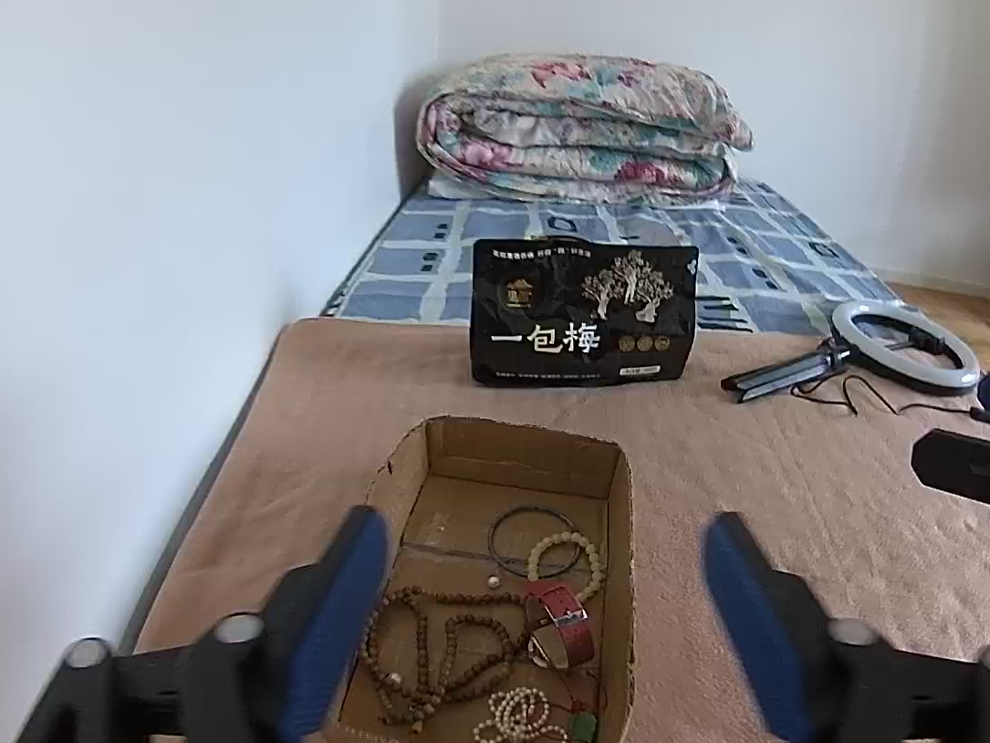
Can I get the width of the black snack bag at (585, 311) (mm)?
154 mm.

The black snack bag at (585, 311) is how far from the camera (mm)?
572 mm.

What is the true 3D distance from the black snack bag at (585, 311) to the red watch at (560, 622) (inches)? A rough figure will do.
13 in.

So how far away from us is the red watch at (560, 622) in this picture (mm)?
300 mm.

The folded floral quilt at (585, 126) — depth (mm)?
1137 mm.

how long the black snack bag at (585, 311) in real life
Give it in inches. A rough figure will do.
9 in.

